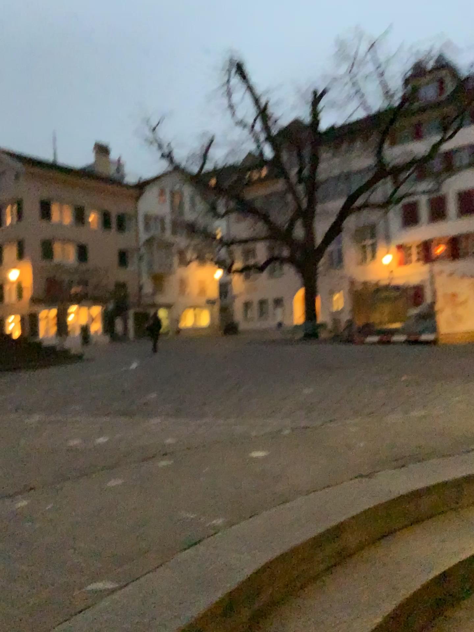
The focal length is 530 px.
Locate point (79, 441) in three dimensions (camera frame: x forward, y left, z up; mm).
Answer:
(4094, 1218, -1031)

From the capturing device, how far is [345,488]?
2521mm

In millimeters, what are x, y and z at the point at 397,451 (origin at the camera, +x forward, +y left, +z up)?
(3195, -979, -865)

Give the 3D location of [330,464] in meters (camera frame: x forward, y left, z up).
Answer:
(3.02, -0.54, -0.89)

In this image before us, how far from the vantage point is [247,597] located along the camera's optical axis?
5.14 feet

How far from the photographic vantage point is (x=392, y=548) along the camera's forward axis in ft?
7.18

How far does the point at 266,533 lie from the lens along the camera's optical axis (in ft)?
6.62

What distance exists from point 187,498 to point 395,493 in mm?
973

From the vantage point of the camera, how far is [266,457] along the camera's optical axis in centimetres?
338

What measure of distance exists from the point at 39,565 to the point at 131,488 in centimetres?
96

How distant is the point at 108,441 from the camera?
161 inches

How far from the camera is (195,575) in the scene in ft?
5.45

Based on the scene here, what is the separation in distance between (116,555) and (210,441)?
2.19m

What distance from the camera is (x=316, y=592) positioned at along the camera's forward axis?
1.79 metres

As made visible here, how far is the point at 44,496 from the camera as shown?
2779mm
